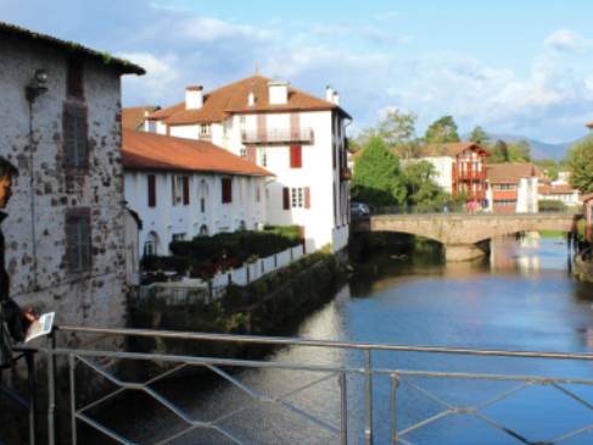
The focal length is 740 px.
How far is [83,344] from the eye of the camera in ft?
57.5

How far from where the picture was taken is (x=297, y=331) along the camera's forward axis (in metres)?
28.7

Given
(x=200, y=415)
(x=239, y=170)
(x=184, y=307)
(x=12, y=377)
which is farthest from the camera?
(x=239, y=170)

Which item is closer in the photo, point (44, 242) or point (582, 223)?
point (44, 242)

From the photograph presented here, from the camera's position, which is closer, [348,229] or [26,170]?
[26,170]

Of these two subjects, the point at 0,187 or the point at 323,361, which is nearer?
the point at 0,187

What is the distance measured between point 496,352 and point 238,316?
20.4 metres

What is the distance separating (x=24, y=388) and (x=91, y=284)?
344cm

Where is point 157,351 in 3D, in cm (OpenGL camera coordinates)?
(-369, -344, -2002)

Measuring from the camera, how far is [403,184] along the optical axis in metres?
65.6

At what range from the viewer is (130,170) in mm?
26710

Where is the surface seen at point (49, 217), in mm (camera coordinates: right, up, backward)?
(-5331, 106, -16355)

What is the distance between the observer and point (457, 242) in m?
53.2

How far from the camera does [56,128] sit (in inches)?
654

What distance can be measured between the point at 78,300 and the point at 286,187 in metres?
29.3

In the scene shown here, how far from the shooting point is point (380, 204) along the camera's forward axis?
207 feet

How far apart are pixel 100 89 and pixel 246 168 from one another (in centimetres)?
2242

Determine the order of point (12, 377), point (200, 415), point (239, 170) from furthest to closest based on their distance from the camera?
point (239, 170), point (200, 415), point (12, 377)

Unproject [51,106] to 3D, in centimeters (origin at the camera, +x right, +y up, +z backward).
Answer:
(-533, 253, -1653)

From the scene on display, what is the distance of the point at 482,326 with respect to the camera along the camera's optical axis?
2871cm

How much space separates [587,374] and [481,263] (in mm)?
31184

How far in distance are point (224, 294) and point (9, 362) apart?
66.3 feet

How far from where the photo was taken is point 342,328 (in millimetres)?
28960
